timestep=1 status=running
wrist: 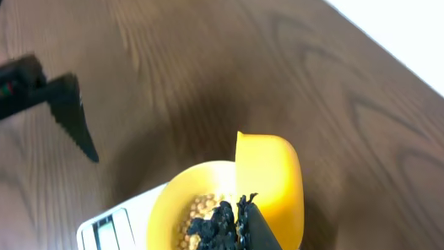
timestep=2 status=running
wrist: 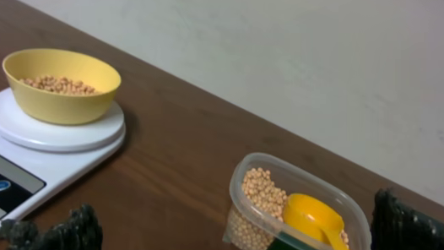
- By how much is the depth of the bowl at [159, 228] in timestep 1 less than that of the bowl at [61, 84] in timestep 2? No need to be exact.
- 10 cm.
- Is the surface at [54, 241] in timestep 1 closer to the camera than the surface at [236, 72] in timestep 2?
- Yes.
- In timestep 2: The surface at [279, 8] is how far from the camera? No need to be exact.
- 53 cm.
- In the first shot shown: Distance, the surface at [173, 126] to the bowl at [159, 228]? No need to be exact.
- 16 cm.
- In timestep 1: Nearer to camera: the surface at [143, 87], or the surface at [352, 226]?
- The surface at [352, 226].
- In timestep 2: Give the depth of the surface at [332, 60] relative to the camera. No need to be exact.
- 54 cm.
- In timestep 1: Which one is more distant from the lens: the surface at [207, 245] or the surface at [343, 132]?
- The surface at [343, 132].
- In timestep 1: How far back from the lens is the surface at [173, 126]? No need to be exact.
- 38 cm.
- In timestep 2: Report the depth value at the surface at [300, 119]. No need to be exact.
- 60 cm.
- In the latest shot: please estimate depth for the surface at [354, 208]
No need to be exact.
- 32 cm.
